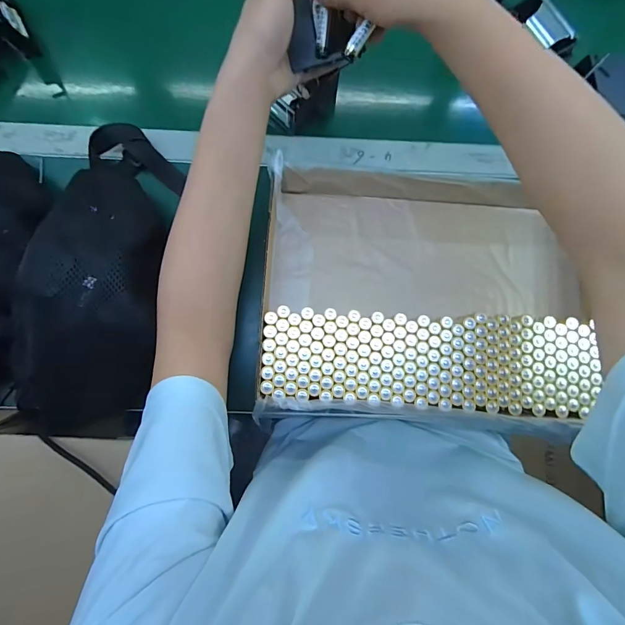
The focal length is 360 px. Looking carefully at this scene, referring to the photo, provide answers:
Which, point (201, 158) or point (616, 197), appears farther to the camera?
point (201, 158)

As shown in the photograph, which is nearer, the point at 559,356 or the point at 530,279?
the point at 559,356

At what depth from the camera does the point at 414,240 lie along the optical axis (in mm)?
433

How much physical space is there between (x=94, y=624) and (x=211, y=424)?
0.422 ft

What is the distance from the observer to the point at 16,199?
396 millimetres

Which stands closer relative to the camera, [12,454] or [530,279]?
[12,454]

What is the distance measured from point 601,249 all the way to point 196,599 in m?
0.37

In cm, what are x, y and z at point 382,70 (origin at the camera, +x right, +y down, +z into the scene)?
(10.1, -34.8, 51.6)

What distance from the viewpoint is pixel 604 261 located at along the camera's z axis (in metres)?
0.28

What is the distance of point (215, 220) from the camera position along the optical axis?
34.0cm

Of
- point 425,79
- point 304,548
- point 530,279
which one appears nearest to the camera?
point 304,548

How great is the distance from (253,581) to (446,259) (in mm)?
370

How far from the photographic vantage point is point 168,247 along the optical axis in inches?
13.74

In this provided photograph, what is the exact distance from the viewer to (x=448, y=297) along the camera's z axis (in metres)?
0.43

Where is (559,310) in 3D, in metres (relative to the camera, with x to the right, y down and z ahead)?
(0.293, -0.003, 0.424)

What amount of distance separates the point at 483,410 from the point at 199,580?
0.974ft

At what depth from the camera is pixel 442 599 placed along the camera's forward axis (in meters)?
0.20

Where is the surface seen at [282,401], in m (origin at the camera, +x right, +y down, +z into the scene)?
(-0.030, 0.088, 0.355)

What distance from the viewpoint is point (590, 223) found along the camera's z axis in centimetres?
28.2

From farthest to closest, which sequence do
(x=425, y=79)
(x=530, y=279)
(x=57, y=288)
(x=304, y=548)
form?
(x=425, y=79) → (x=530, y=279) → (x=57, y=288) → (x=304, y=548)

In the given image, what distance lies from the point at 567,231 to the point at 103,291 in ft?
1.36

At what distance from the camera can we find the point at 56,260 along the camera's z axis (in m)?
0.33

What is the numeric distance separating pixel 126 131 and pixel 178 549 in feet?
1.40
